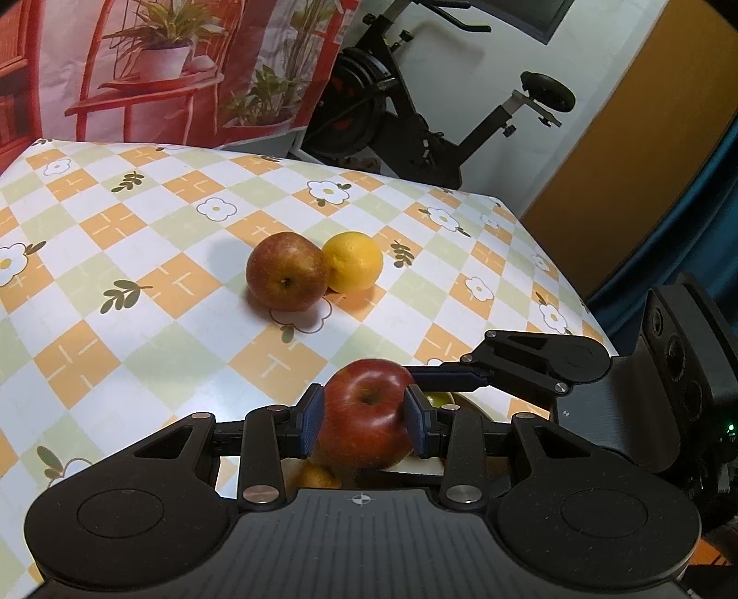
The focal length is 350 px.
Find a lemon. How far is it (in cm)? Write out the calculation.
Pixel: (354, 258)
Opposite edges: (349, 231), (358, 291)
Size in the image = sqrt((358 - 349)**2 + (291 - 231)**2) = 61 px
True size ~ 5.2 cm
Distance = focal length * true size / size in the image = 350 * 5.2 / 61 = 29.8 cm
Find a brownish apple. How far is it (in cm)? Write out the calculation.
Pixel: (285, 269)
Opposite edges: (246, 271), (328, 271)
Size in the image = 328 - 246 = 82 px
True size ~ 6.3 cm
Distance = focal length * true size / size in the image = 350 * 6.3 / 82 = 26.9 cm
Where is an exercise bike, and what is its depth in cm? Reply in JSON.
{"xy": [352, 119], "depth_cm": 123.9}
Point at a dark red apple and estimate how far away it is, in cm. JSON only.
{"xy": [362, 431], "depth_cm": 14.9}
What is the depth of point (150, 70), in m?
0.523
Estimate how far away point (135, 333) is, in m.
0.216
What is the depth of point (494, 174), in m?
1.361
